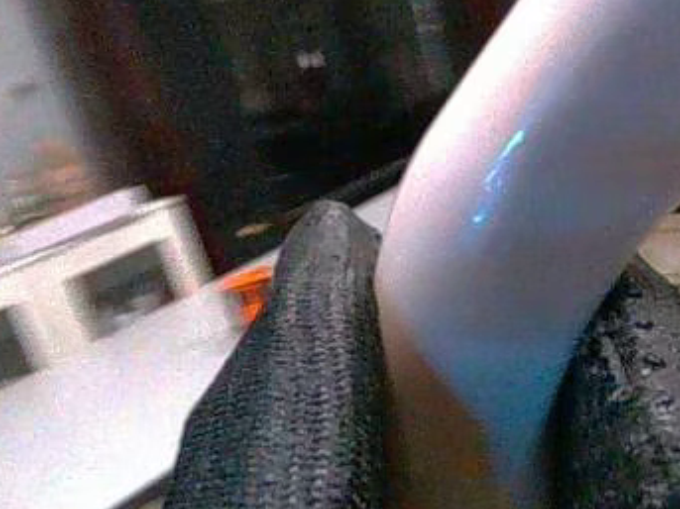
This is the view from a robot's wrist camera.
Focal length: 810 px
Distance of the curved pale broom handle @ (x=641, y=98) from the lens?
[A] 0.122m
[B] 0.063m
B

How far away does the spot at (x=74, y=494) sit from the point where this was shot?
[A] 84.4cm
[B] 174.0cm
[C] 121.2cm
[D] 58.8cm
A

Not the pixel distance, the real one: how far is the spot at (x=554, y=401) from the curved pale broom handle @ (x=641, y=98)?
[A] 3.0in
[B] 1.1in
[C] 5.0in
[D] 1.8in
B

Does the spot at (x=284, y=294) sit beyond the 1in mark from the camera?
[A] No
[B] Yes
B

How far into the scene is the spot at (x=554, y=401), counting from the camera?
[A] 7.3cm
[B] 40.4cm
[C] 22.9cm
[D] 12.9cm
A

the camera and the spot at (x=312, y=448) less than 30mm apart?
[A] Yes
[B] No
B

